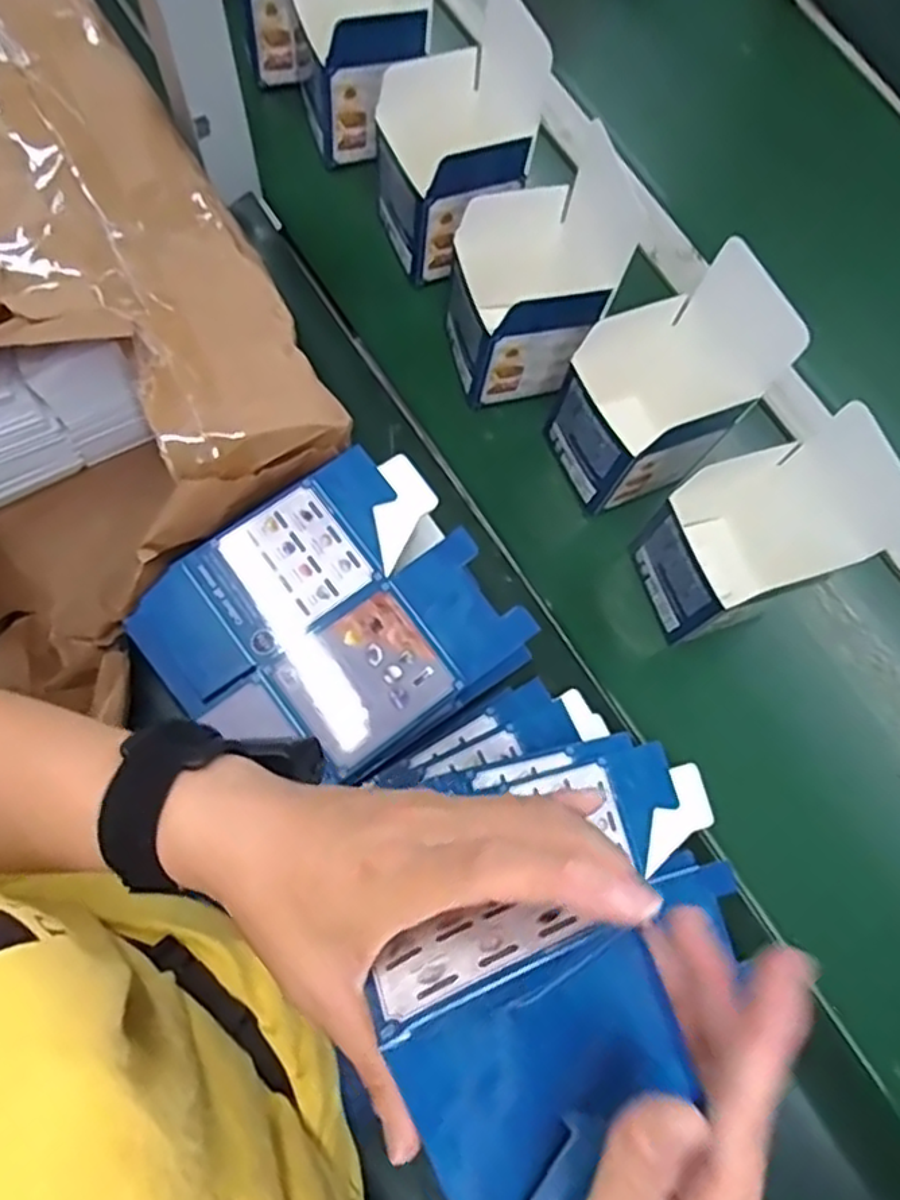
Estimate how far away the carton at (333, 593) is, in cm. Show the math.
Edge pixels: (198, 720), (460, 530)
Real span ≈ 19.3 cm
Apparent span = √((460 − 198)² + (720 − 530)²) = 324 px
Focal length ≈ 800 px
Distance = focal length × real span ÷ apparent span = 800 × 19.3 ÷ 324 = 47.7 cm
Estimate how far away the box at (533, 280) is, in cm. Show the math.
Edge pixels: (604, 128), (469, 400)
Real span ≈ 21.9 cm
Apparent span = √((604 − 469)² + (400 − 128)²) = 304 px
Distance = focal length × real span ÷ apparent span = 800 × 21.9 ÷ 304 = 57.6 cm
